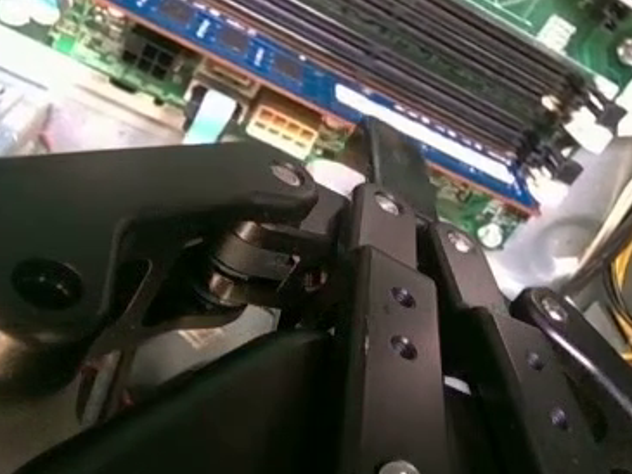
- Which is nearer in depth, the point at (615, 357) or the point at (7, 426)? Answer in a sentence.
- Out of the point at (615, 357) and the point at (7, 426), closest to the camera is the point at (7, 426).
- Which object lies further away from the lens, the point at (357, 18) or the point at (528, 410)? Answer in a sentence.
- Of the point at (357, 18) and the point at (528, 410), the more remote from the camera is the point at (357, 18).
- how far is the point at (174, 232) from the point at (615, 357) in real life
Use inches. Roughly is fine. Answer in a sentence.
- A straight line from the point at (615, 357) to the point at (174, 232) would be 3 inches long.
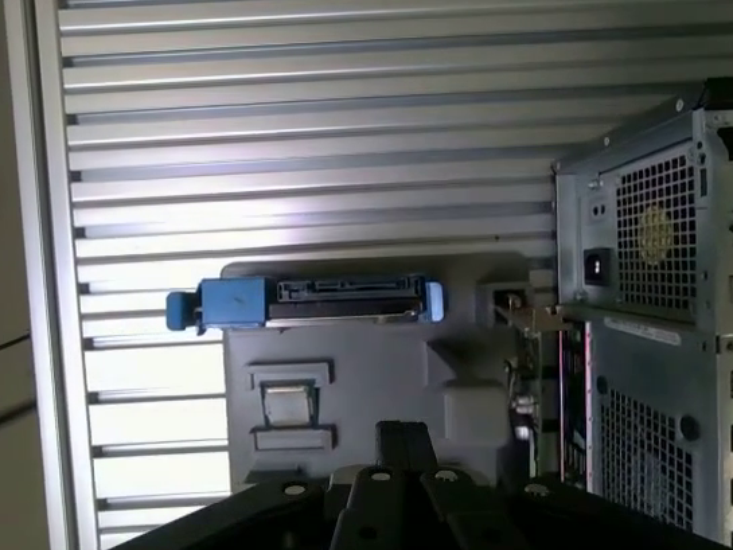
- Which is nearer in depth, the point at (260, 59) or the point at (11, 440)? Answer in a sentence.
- Out of the point at (260, 59) and the point at (11, 440), closest to the camera is the point at (260, 59).
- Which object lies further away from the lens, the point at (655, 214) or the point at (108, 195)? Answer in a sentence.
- Of the point at (655, 214) and the point at (108, 195), the more remote from the camera is the point at (108, 195).
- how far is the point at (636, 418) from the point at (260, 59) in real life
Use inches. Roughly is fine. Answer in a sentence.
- A straight line from the point at (260, 59) to the point at (636, 418) would be 13 inches long.
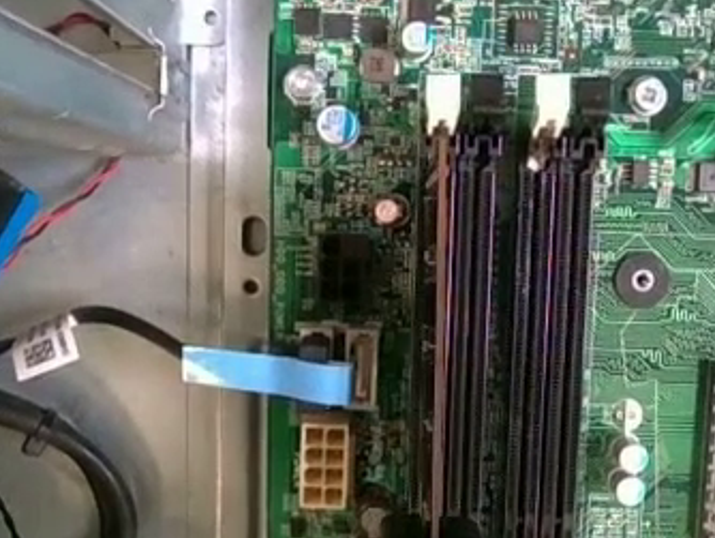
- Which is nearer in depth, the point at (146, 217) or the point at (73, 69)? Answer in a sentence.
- Out of the point at (146, 217) and the point at (73, 69), closest to the camera is the point at (73, 69).
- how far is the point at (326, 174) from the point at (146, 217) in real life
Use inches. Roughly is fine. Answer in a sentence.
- A straight line from the point at (146, 217) to the point at (326, 174) would be 2 inches long.
